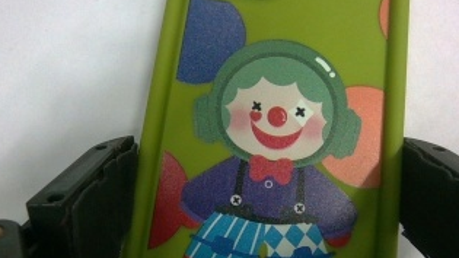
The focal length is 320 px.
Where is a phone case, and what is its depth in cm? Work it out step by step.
Location: (263, 235)
Edges: (141, 138), (399, 150)
Size in the image = sqrt((399 - 141)^2 + (150 - 138)^2) = 258 px
True size ≈ 6.8 cm
Depth = focal length * true size / size in the image = 320 * 6.8 / 258 = 8.4 cm
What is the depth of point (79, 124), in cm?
10.4
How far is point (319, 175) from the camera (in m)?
0.08
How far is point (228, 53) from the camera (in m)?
0.09
